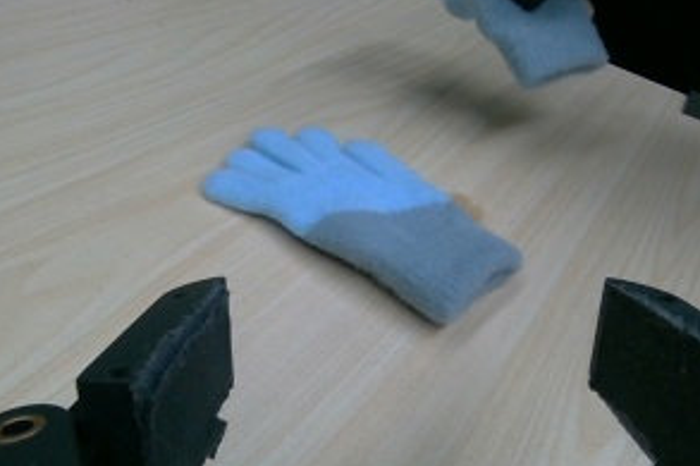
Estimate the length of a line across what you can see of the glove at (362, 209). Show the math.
Real span ≈ 13.0 cm
Edge pixels: (248, 147), (498, 283)
Span in pixels = √((498 − 248)² + (283 − 147)²) = 285 px
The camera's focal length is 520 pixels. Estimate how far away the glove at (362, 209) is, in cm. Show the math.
Distance = focal length × real span / span in pixels = 520 × 13.0 / 285 = 23.7 cm
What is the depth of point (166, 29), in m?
0.325
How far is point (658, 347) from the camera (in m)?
0.080
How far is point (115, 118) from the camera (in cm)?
25.2
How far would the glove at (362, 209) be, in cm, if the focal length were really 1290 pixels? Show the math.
Distance = focal length × real span / span in pixels = 1290 × 13.0 / 285 = 58.8 cm
